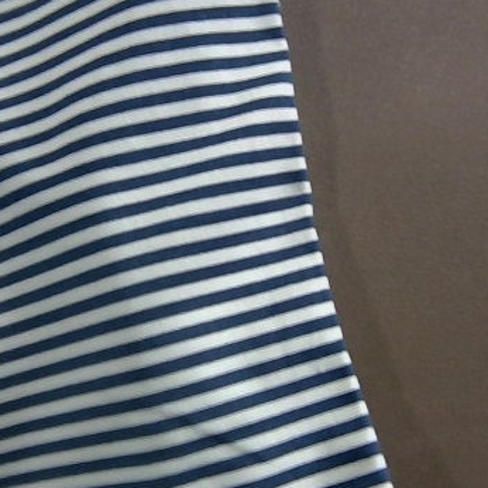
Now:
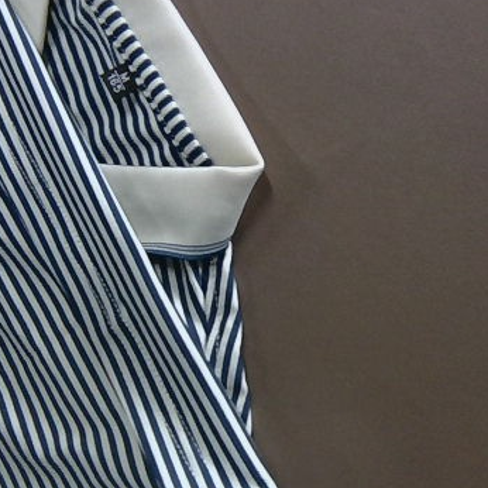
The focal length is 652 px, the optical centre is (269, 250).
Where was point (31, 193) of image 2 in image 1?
moved
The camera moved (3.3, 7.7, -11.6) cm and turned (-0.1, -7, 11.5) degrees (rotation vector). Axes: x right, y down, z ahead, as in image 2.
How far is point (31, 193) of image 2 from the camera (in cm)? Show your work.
Same point in image 1: it moved, so can't triangulate
Depth ~ 29.3 cm
